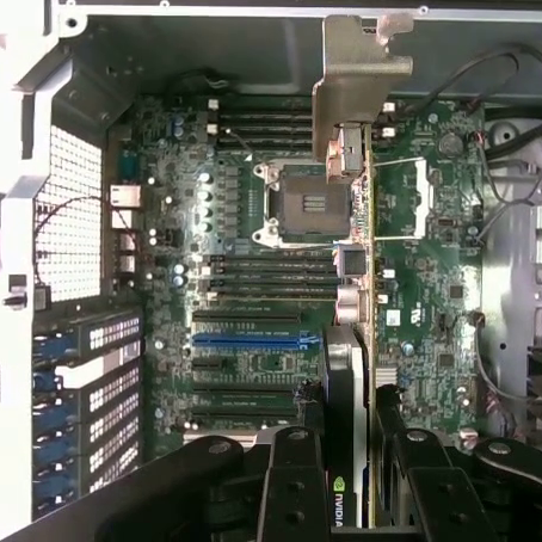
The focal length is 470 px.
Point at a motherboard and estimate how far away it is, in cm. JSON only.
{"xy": [264, 252], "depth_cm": 39.6}
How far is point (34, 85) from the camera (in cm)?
26.0
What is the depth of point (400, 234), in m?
0.40
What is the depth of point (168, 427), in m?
0.39
